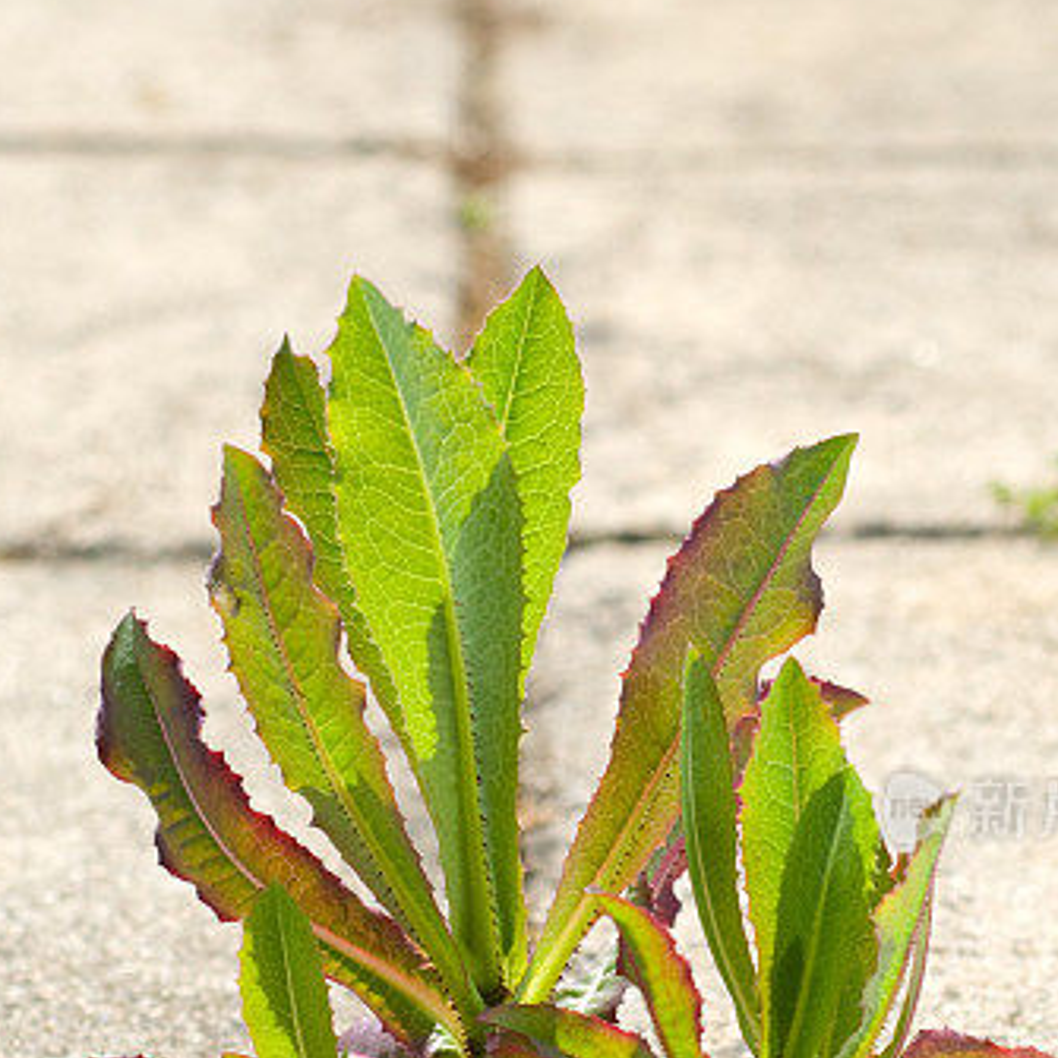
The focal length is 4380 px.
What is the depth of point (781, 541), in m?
0.81
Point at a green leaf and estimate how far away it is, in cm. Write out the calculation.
Location: (437, 598)
Endpoints: (374, 288), (500, 983)
Size in the image = √((500 − 374)² + (983 − 288)²) = 706 px
True size ≈ 12.8 cm
Distance from the camera = focal length × true size / size in the image = 4380 × 12.8 / 706 = 79.4 cm
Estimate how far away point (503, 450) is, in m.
0.79
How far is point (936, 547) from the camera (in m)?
1.15
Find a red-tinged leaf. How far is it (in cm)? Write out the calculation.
Location: (737, 639)
Endpoints: (529, 999), (819, 443)
Size in the image = √((819 − 529)² + (999 − 443)²) = 627 px
True size ≈ 11.6 cm
Distance from the camera = focal length × true size / size in the image = 4380 × 11.6 / 627 = 81.0 cm
